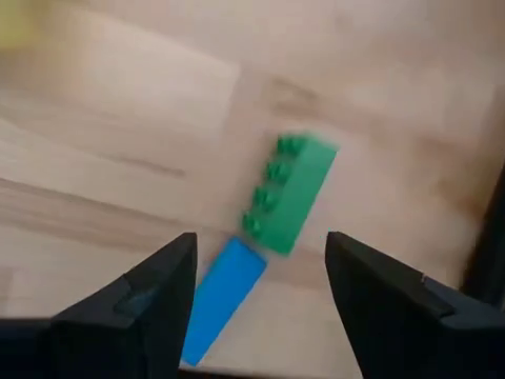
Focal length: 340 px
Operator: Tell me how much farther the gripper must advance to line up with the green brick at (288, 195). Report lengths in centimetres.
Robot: I'd say 7.2 centimetres.
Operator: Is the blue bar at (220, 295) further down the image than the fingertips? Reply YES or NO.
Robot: YES.
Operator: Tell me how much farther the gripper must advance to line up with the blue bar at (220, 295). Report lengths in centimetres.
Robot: About 7.6 centimetres.
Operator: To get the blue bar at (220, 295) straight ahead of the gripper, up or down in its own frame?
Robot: The gripper should go down.
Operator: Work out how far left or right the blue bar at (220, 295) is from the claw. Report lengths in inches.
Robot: Maybe 0.8 inches to the left.
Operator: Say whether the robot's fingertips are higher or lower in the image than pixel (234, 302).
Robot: In the image, the robot's fingertips appear higher than pixel (234, 302).
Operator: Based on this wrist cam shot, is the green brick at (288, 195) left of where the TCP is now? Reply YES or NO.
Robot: NO
